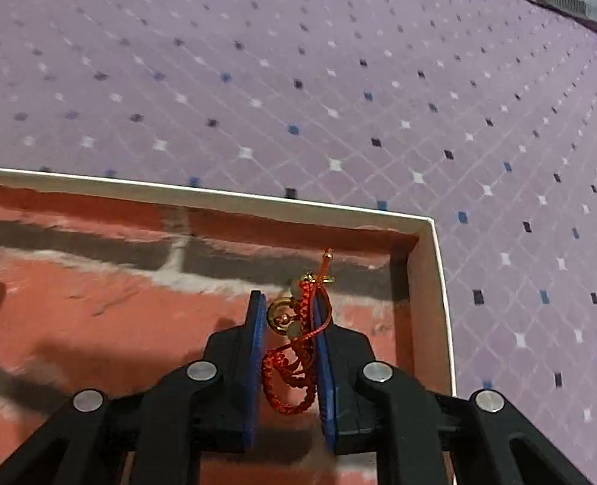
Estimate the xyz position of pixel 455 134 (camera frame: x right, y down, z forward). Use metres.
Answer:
(0.119, -0.079, 0.250)

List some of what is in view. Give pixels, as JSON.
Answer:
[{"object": "red cord bracelet", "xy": [293, 361]}]

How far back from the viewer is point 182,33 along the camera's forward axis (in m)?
0.287

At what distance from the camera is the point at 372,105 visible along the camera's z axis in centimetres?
25.3

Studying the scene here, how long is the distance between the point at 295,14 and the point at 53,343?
0.356 meters

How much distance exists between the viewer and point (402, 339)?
0.544 feet

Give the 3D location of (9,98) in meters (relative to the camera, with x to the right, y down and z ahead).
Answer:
(-0.249, -0.119, 0.227)

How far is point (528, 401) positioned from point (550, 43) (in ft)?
1.850

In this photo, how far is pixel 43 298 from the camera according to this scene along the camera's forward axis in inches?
5.96

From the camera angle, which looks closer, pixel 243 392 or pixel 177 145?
pixel 243 392

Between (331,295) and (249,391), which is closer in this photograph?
(249,391)

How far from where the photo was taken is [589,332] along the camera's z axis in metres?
0.176

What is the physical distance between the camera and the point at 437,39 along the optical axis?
34.0 cm

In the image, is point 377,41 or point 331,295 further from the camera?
point 377,41

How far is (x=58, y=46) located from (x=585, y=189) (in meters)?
0.511

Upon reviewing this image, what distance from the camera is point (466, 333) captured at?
0.172 meters

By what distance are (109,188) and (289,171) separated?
0.328 ft

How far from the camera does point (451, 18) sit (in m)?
0.389
